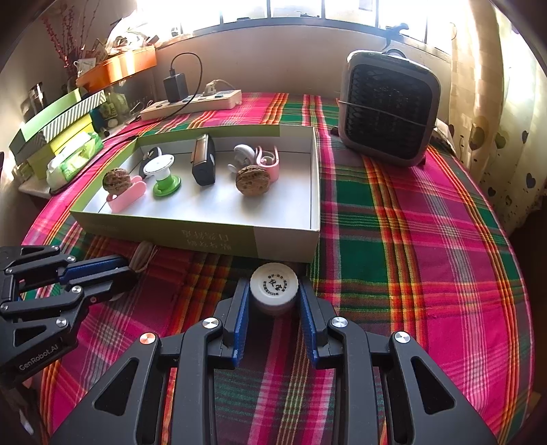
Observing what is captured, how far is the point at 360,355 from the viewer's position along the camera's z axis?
0.191 ft

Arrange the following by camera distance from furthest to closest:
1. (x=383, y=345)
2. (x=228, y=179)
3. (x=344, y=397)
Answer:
1. (x=228, y=179)
2. (x=383, y=345)
3. (x=344, y=397)

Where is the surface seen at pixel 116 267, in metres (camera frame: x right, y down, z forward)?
(-0.115, 0.028, 0.123)

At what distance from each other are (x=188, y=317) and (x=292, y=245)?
8.1 cm

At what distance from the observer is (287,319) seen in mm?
118

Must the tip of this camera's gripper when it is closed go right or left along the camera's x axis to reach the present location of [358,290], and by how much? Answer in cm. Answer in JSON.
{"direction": "right", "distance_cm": 5.6}

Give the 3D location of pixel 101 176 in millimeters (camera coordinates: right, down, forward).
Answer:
(-200, -62, 181)

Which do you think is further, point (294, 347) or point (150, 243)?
point (150, 243)

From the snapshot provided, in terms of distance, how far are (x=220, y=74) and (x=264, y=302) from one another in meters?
0.622

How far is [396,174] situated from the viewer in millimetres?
209

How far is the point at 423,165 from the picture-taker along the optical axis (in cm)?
22.9

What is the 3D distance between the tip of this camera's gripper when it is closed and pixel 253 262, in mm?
25

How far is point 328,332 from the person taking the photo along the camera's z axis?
0.076 meters

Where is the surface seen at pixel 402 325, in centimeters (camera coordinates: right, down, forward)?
(8.5, 6.3, 10.8)

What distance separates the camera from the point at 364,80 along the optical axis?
0.546ft

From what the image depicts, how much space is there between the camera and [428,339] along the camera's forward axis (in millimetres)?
98

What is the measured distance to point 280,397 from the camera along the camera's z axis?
0.088 meters

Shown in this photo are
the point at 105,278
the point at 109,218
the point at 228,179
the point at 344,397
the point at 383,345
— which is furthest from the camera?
the point at 228,179

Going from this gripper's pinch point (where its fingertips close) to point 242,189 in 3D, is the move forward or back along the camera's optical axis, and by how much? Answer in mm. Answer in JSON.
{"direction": "forward", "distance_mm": 46}

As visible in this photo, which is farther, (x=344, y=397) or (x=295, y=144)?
(x=295, y=144)

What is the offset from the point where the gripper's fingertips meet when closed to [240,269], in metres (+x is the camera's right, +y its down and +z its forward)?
(-0.023, -0.009, 0.012)

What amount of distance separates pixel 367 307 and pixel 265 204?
0.114m

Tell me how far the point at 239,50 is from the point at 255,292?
0.607 metres

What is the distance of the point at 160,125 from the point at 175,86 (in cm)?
10.6

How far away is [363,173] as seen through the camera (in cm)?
21.0

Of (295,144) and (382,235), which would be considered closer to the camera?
(382,235)

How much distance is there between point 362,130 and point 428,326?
0.683ft
